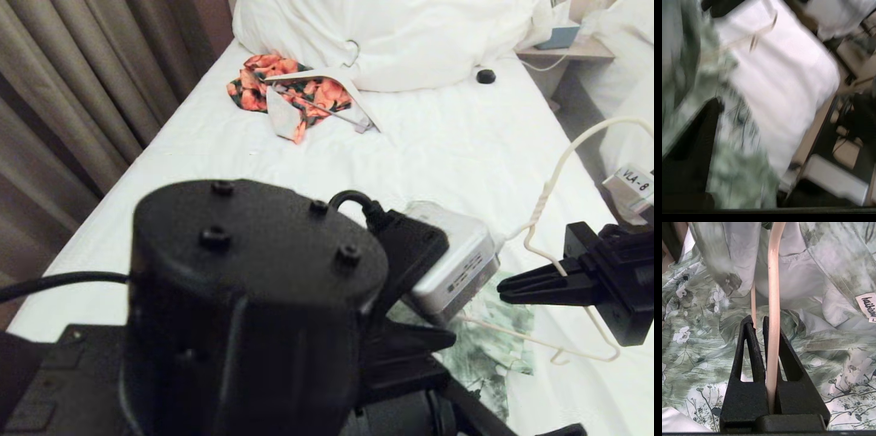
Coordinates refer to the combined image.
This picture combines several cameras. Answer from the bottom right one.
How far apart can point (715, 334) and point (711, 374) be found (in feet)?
0.271

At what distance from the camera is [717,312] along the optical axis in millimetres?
398

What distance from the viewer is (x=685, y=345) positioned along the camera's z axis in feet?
1.229

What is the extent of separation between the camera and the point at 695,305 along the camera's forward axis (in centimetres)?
41.1

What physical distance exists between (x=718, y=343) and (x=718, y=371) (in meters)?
0.058

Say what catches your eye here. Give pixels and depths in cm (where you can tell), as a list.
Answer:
- shirt (697, 352): 36.0 cm
- hanger (774, 299)

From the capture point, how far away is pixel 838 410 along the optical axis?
0.887 ft

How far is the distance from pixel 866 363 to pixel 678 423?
1.031ft

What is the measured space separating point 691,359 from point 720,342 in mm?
65

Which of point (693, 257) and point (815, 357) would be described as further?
point (693, 257)

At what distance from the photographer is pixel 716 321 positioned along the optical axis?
38.8 centimetres

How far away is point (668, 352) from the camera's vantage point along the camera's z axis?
0.371 m

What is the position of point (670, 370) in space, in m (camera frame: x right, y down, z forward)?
(-0.185, 0.079, 0.336)

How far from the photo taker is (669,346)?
0.383 m

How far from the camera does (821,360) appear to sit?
11.96 inches

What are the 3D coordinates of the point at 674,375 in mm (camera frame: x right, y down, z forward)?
(-175, 85, 329)

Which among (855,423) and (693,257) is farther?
(693,257)
